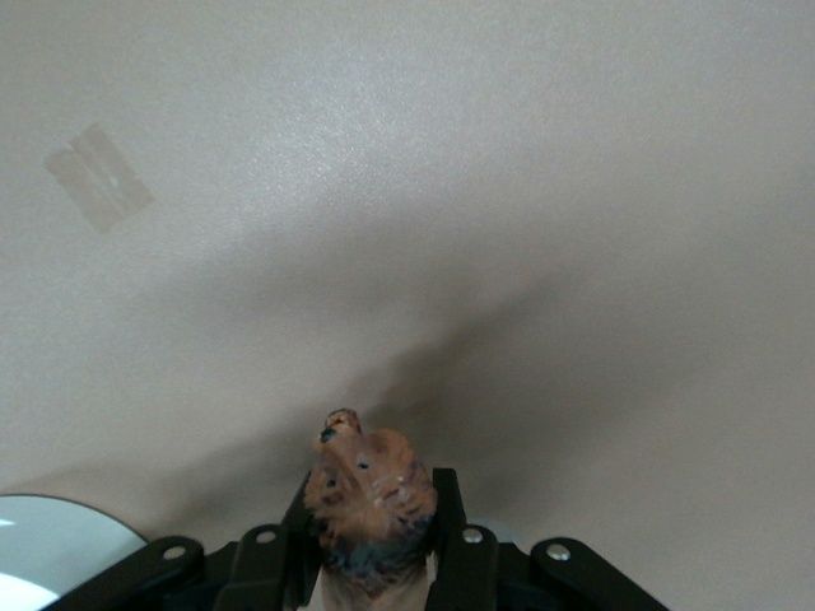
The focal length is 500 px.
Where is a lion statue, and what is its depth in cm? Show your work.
Pixel: (372, 490)
Opposite edges: (307, 509), (436, 509)
Apparent size = 436 - 307 = 129 px
Physical size ≈ 3.4 cm
Distance from the camera = focal length × physical size / apparent size = 500 × 3.4 / 129 = 13.2 cm
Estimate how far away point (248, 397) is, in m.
0.181
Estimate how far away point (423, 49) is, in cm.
16.0
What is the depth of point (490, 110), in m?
0.165
